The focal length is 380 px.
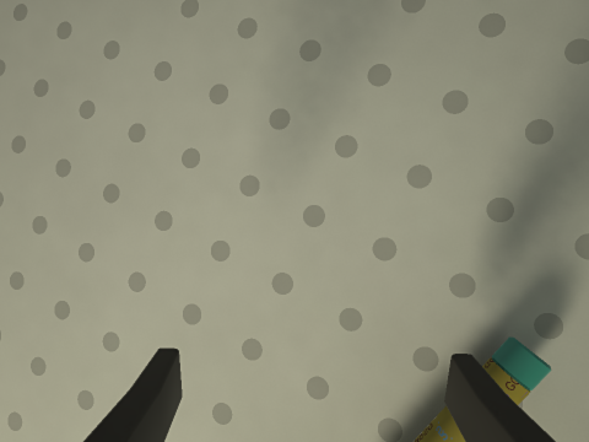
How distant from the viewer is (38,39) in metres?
0.230

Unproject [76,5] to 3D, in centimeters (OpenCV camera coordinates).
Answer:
(-12.8, -12.7, 22.4)

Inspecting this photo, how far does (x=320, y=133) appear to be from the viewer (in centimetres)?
18.7

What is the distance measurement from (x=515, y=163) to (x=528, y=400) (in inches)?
3.95

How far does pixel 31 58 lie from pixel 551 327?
12.22 inches

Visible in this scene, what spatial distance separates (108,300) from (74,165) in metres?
0.080

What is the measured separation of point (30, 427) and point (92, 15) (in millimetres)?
242

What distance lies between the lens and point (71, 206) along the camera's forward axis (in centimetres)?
21.9

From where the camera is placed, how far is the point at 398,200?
0.582 ft

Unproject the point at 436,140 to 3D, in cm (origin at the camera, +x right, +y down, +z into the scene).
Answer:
(6.4, -3.6, 17.5)

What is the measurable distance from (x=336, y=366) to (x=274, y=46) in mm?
161

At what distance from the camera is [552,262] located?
0.162 m

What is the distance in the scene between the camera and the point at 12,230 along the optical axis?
0.228m

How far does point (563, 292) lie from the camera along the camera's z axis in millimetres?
161

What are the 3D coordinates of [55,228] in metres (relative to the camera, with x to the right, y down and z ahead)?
(-0.139, 0.005, 0.221)

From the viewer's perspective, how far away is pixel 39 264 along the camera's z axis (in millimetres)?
223

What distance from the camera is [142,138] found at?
21.0cm
